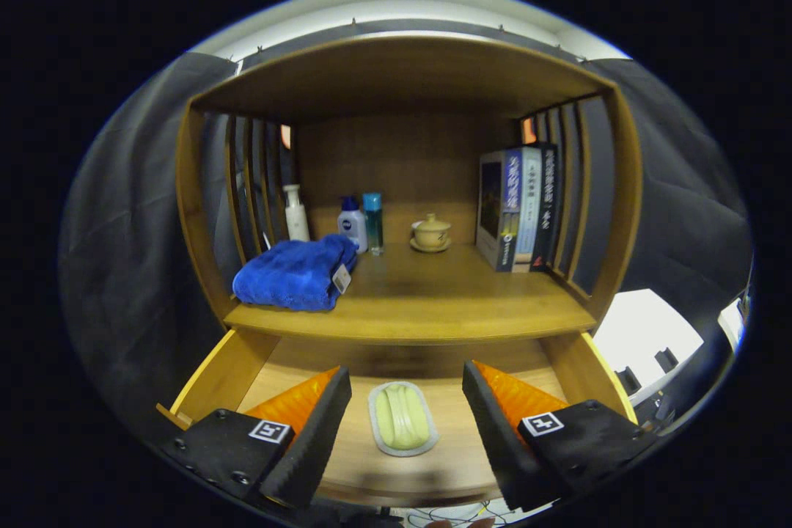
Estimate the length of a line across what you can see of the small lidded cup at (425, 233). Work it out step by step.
Actual size ≈ 8.1 cm
Opposite edges: (411, 233), (448, 233)
Apparent size = 448 − 411 = 37 px
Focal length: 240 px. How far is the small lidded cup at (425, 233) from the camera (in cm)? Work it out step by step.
Depth = focal length × actual size ÷ apparent size = 240 × 8.1 ÷ 37 = 52.5 cm
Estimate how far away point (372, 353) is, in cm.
39.5
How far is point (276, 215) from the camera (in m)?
0.443
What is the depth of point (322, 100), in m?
0.324
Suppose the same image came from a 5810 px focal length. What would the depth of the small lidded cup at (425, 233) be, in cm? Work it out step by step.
Depth = focal length × actual size ÷ apparent size = 5810 × 8.1 ÷ 37 = 1271.9 cm
